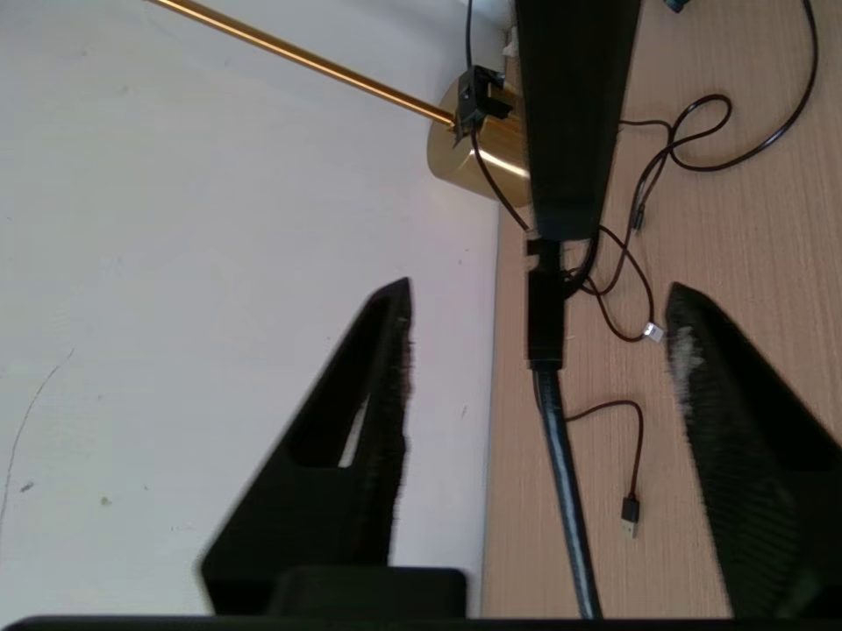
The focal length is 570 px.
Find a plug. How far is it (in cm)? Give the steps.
Location: (629, 514)
Opposite edges: (628, 538), (631, 495)
Span in the image = √((631 - 628)² + (538 - 495)²) = 43 px
True span ≈ 3.3 cm
Distance = focal length × true span / span in the image = 570 × 3.3 / 43 = 43.7 cm
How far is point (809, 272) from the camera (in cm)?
36.4
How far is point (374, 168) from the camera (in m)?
0.590
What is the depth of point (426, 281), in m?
0.596
